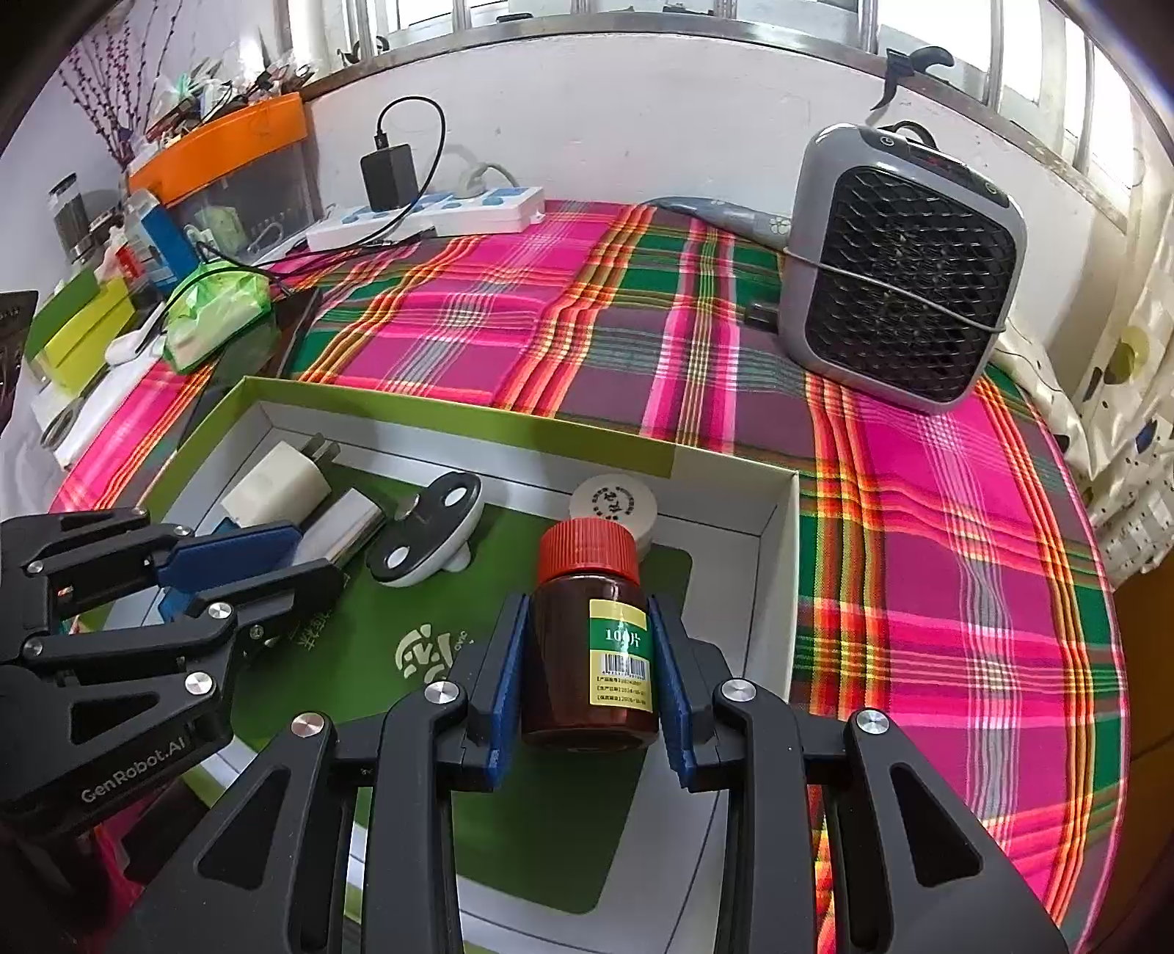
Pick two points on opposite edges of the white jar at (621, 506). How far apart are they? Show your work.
Actual size ≈ 2.6 cm
Endpoints: (581, 484), (654, 524)
Size in pixels = √((654 − 581)² + (524 − 484)²) = 83 px
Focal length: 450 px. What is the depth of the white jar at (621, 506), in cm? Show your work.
Distance from the camera = focal length × actual size / size in pixels = 450 × 2.6 / 83 = 14.1 cm
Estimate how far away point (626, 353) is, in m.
0.216
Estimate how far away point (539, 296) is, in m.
0.249
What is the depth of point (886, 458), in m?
0.170
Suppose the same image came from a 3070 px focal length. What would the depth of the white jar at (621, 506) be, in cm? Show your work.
Distance from the camera = focal length × actual size / size in pixels = 3070 × 2.6 / 83 = 96.2 cm
